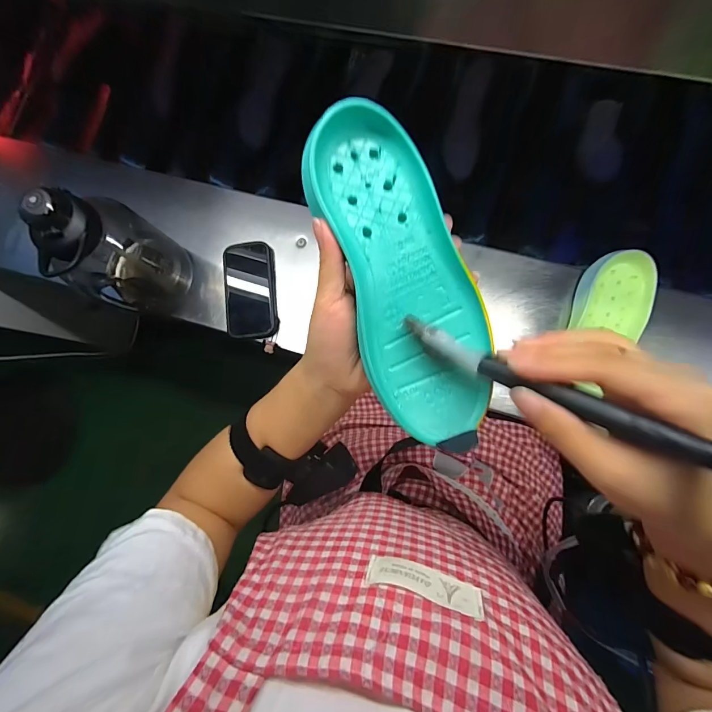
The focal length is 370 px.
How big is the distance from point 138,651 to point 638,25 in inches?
33.93

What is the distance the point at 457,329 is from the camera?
245mm

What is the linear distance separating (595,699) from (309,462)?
0.734ft

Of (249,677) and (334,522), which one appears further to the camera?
(334,522)

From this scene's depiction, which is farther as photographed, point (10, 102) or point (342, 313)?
point (10, 102)

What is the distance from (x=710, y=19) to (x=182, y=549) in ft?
2.733

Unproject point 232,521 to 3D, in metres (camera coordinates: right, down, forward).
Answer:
(-0.106, 0.142, 0.317)

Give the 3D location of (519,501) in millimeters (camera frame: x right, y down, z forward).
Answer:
(219, 195, 495)

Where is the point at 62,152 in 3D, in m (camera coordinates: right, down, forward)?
(-0.608, -0.422, 0.767)

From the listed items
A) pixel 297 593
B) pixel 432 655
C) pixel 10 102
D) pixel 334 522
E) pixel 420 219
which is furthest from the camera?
pixel 10 102

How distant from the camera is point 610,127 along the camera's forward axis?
0.591 metres

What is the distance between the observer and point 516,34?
2.031 ft

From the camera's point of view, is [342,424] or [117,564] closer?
[117,564]

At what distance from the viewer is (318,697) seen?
0.169m

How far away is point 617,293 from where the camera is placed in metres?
0.517

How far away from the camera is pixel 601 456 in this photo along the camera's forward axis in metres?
0.172

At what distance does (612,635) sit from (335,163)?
2.407ft

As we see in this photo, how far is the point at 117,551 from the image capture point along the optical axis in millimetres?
224

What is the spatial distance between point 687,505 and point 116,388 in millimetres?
2041

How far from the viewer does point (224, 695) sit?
159mm

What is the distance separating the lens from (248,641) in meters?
0.182

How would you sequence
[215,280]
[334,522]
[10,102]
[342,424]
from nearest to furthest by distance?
1. [334,522]
2. [342,424]
3. [215,280]
4. [10,102]

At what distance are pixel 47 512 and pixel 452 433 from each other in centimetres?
218.8
